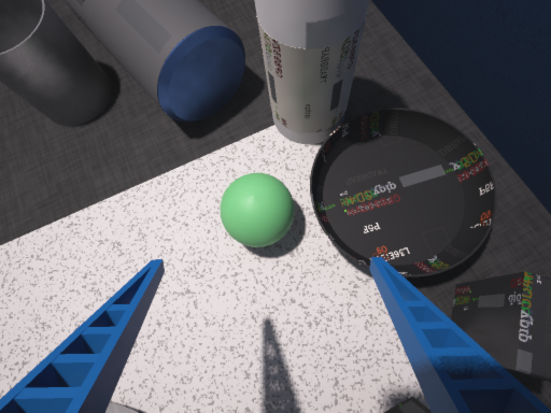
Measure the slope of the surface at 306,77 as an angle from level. 90 deg.
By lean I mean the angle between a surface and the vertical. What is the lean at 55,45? 0 deg.
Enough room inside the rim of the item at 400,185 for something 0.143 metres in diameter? No.
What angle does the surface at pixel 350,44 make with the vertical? 1 deg.
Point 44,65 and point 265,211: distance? 0.161 metres.
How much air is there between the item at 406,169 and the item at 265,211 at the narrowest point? 0.010 metres.
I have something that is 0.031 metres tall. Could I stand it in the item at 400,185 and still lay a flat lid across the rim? No.
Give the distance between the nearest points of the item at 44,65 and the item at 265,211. 0.130 metres.
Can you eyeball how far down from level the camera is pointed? 71 deg.
